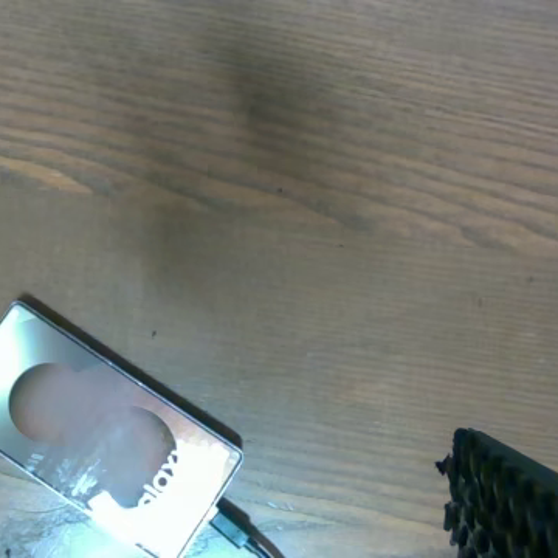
- In this image, is the phone seen at (47,400) less than 4.2 in from the tips of the fingers?
- no
